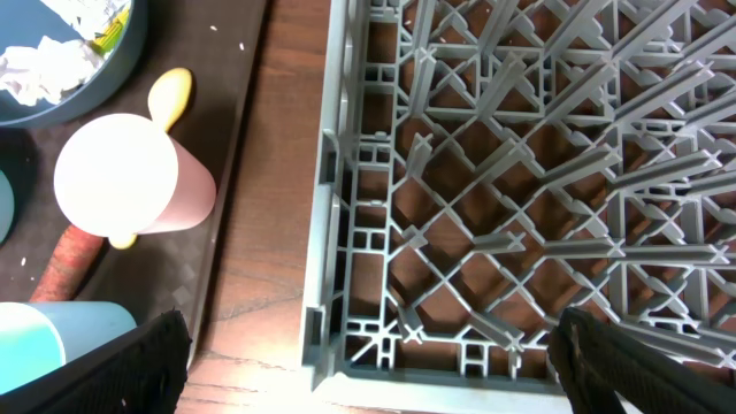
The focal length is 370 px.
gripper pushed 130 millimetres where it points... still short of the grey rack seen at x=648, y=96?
Yes
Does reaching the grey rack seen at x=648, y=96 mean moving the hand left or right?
Right
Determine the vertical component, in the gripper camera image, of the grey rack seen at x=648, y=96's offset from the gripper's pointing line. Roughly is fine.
Up 34 millimetres
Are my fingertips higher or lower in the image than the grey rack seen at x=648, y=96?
Lower
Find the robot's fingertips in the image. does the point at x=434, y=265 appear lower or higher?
Higher
